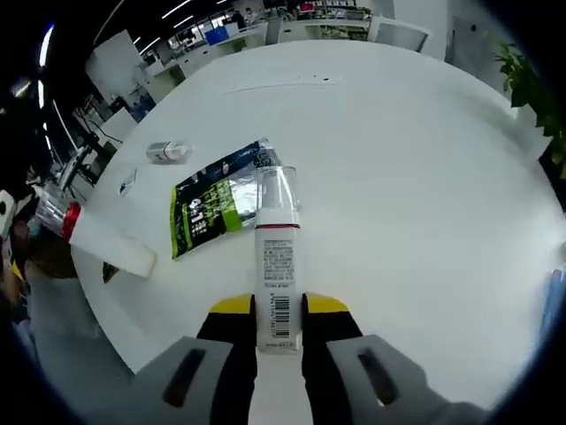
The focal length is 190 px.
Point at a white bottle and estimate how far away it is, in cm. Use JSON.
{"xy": [278, 289], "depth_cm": 9.7}
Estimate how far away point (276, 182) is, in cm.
11.9
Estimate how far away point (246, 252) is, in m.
0.17
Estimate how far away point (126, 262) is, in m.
0.14
